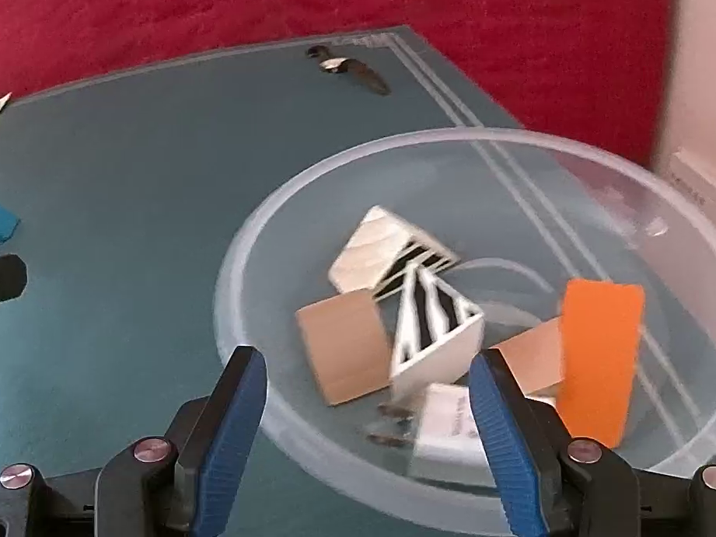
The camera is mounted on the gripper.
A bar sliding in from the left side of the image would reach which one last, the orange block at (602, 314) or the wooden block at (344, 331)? The orange block.
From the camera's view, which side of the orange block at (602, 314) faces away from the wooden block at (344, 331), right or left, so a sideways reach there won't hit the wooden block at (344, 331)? Right.
